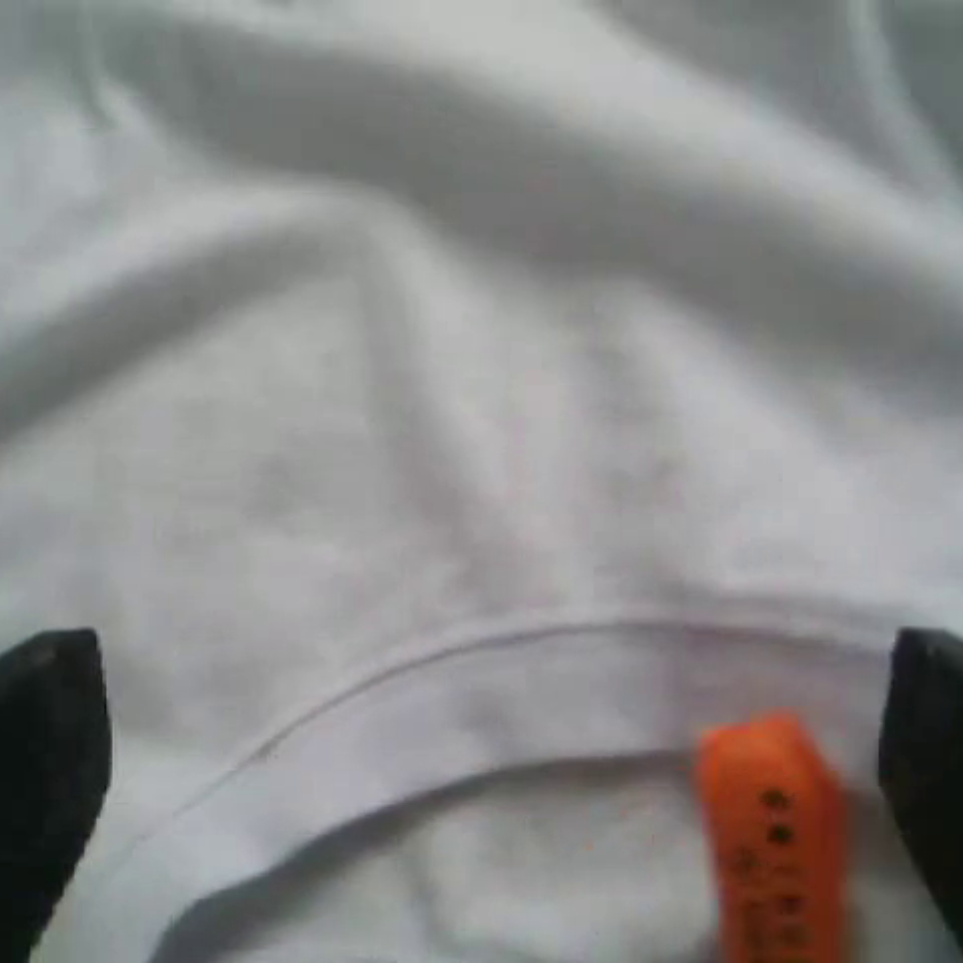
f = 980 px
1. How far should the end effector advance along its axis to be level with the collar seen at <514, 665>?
Along the tool axis, the collar seen at <514, 665> sits beyond the tool tip by 3.5 centimeters.
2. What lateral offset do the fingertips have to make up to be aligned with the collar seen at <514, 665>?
Taken left-right from the claw, the collar seen at <514, 665> is located 0.2 centimeters right.
